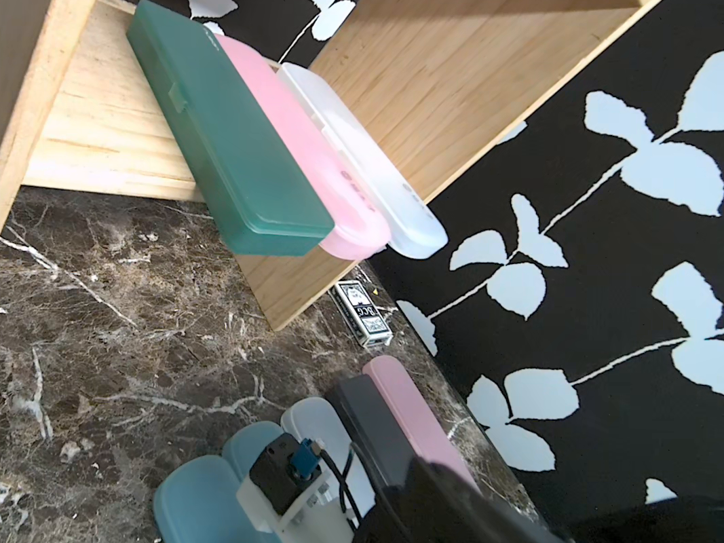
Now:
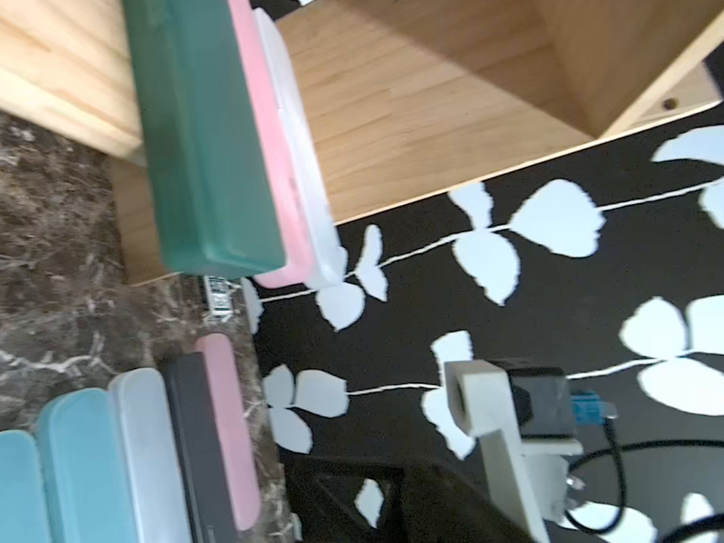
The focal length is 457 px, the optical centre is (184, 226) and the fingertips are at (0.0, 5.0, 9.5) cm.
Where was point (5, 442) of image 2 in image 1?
[198, 470]
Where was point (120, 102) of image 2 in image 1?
[172, 164]
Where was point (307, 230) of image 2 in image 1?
[375, 204]
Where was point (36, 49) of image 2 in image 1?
[111, 153]
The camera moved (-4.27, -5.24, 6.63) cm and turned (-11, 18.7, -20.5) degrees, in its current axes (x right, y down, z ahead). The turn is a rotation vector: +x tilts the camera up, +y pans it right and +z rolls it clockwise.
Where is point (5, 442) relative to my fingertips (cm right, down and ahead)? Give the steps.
In image 1: (198, 470)
Lens distortion: small
Without the rotation = (198, 470) rotated by (11, -18.7, 20.5) degrees = (-20, 344)
Disparity in y = 344 - 442 = -98 px
Pixels from centre = 344 - 226 = 118 px
Depth = (focal length · move down - pixels from centre · move ahead) / disparity = (457 · (-5.24) - 118 · 6.63) / (-98) = (-2394.68 - 782.34) / (-98) = -3177.02 / (-98) = 32.4 cm
Right of the camera ≈ -12.7 cm
Down from the camera ≈ 14.4 cm
From the fingertips = (right, down, depth) - fingertips = (-12.7, 14.4, 32.4) - (0.0, 5.0, 9.5) = (-12.7, 9.4, 22.9) cm
If I closed now, would that point be between the fingertips? no
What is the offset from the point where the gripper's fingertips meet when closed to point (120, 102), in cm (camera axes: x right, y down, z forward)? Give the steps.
In image 1: (172, 164)
Lens distortion: small
Without the rotation = (172, 164) rotated by (11, -18.7, 20.5) degrees = (57, 37)
Disparity in y = 37 - 102 = -65 px
Pixels from centre = 37 - 226 = -189 px
Depth = (focal length · move down - pixels from centre · move ahead) / disparity = (457 · (-5.24) - (-189) · 6.63) / (-65) = (-2394.68 - (-1253.07)) / (-65) = -1141.61 / (-65) = 17.6 cm
Right of the camera ≈ -2.5 cm
Down from the camera ≈ -4.4 cm
From the fingertips = (right, down, depth) - fingertips = (-2.5, -4.4, 17.6) - (0.0, 5.0, 9.5) = (-2.5, -9.4, 8.1) cm
If I closed now, would that point be between the fingertips? no
